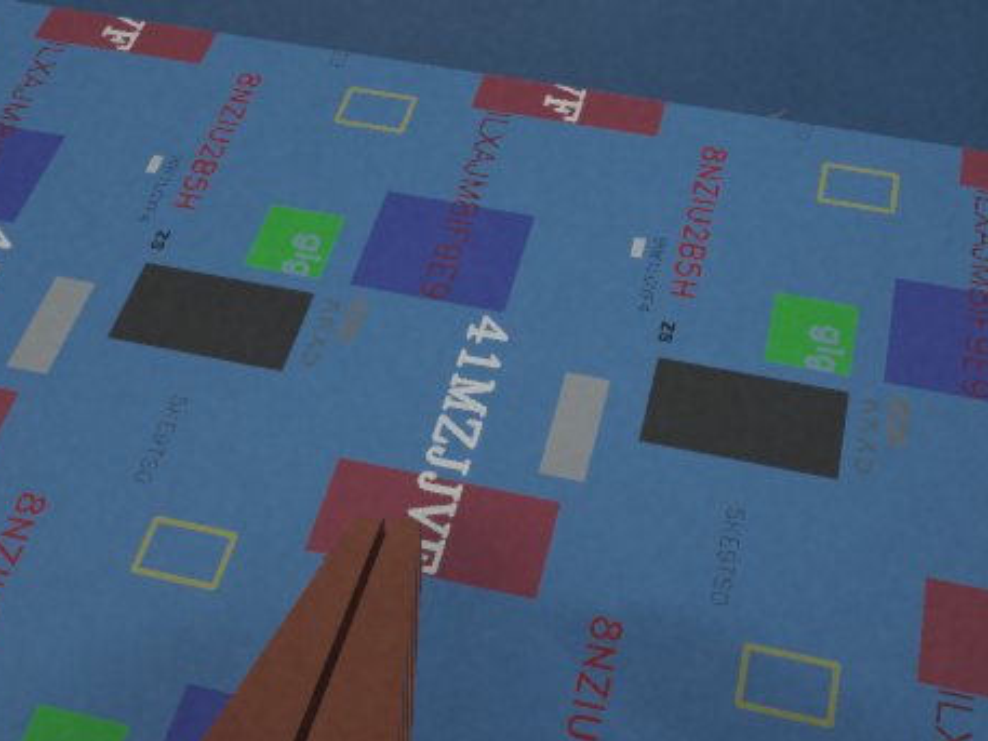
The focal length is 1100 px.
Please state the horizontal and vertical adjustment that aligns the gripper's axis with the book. right: 0.7 inches / up: 0.1 inches
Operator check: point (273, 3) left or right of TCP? left
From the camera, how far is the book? roughly 5.1 inches
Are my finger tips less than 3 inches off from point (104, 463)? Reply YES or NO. YES
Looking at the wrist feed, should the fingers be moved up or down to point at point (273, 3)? up
